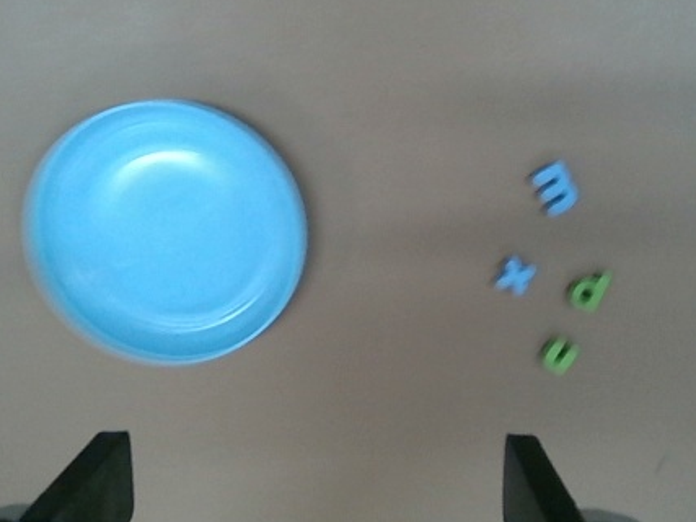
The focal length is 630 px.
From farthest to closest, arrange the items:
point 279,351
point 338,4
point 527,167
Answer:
point 279,351, point 527,167, point 338,4

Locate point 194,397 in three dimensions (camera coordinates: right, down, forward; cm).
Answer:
(-12.8, 11.3, 53.4)

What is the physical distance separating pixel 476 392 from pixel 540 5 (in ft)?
1.024

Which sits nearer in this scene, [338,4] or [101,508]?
[101,508]

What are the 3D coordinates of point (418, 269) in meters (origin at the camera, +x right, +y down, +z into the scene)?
(0.056, 0.007, 0.505)

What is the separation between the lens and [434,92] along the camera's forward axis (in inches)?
18.27

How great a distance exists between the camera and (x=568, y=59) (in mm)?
459

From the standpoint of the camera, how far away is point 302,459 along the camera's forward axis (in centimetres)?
55.4

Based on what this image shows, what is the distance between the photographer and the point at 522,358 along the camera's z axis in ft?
1.745

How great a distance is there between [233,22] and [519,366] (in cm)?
35.5

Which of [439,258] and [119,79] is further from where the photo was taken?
[439,258]

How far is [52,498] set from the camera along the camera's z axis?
0.121m

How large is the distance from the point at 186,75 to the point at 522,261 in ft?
0.970

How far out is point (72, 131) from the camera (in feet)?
1.431

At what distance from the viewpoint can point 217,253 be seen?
0.491 meters

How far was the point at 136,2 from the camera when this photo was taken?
1.443 ft

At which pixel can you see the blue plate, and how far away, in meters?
(167,232), 0.485 meters

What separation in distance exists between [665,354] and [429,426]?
210 millimetres
